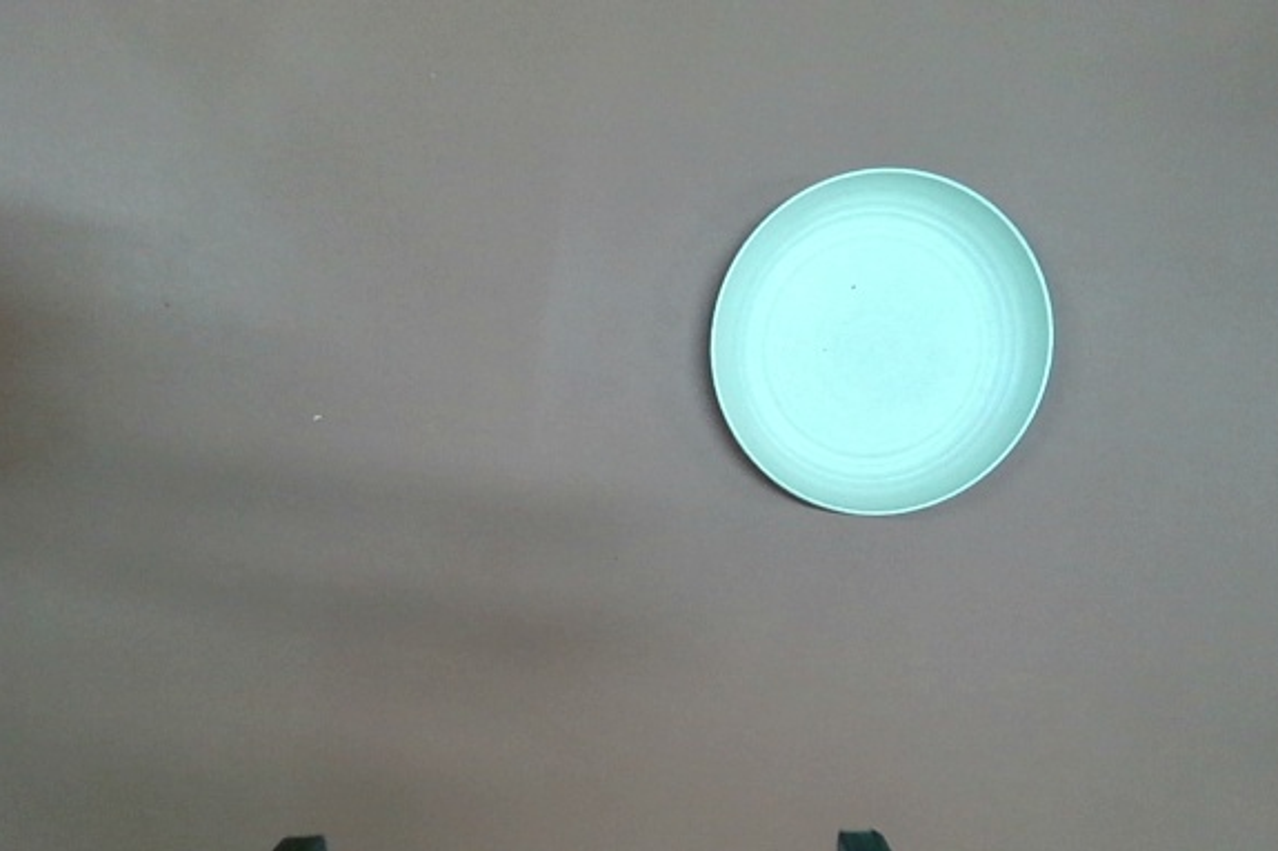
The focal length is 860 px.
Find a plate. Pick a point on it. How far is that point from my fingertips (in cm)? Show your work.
Where the fingertips would meet: at (584, 849), depth: about 16.4 cm
Plate: at (881, 334), depth: about 58.0 cm
Ahead = object depth - fingertip depth = 58.0 - 16.4 = 41.6 cm
Right of the fingertips: about 17.3 cm
Down from the fingertips: about -19.7 cm
Total distance = sqrt(ahead^2 + right^2 + down^2) = sqrt(41.6^2 + 17.3^2 + (-19.7)^2) = 49.2 cm
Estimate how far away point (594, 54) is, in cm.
56.4
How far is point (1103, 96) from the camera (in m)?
0.55
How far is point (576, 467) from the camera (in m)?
0.61
